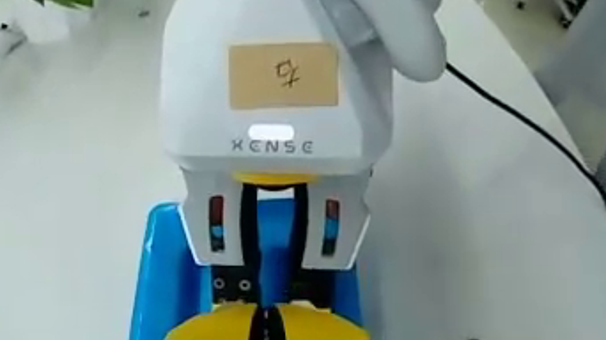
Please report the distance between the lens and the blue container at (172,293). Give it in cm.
22 centimeters
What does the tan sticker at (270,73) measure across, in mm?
15 millimeters
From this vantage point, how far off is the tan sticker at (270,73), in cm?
9 centimeters
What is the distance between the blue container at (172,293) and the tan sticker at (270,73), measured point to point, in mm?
186 millimeters
